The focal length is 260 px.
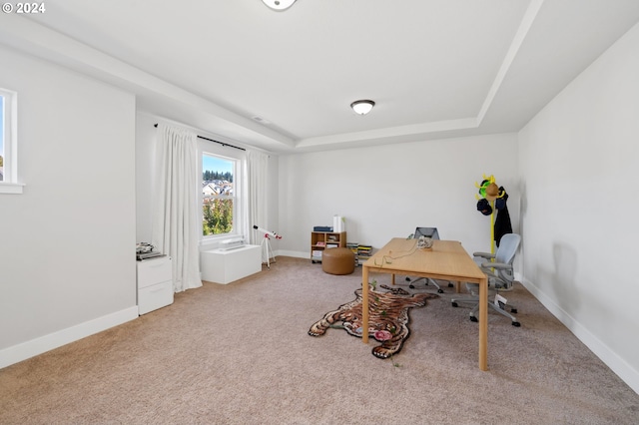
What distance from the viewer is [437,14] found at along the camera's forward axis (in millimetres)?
1910

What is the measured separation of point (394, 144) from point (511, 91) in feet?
7.87

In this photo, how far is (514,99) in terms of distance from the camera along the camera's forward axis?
303cm

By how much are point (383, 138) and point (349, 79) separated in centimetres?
202

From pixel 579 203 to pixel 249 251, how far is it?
433 centimetres

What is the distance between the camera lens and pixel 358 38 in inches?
86.3

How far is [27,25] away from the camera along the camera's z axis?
1935mm

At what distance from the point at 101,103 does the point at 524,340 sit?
15.1ft

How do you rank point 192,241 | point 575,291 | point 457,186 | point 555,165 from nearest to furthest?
point 575,291, point 555,165, point 192,241, point 457,186

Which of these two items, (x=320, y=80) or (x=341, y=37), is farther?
(x=320, y=80)

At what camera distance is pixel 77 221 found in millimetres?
2395

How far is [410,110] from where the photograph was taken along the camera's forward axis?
12.4 feet

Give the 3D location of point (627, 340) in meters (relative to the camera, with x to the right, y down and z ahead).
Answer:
(2.16, 0.90, 1.82)

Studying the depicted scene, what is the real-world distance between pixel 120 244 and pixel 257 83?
2.30 meters

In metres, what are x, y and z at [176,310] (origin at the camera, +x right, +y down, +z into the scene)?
(-1.67, 1.14, 3.02)

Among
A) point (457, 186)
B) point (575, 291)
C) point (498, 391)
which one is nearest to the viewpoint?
point (498, 391)

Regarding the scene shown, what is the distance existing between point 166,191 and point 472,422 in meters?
3.96

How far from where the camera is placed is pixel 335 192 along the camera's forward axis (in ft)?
18.8

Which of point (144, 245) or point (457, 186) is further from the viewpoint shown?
point (457, 186)

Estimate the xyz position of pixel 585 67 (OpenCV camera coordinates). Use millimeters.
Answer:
(2396, -1308, 2336)

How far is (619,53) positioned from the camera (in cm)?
194

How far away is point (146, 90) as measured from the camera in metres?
2.77

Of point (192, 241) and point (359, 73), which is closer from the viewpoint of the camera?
point (359, 73)
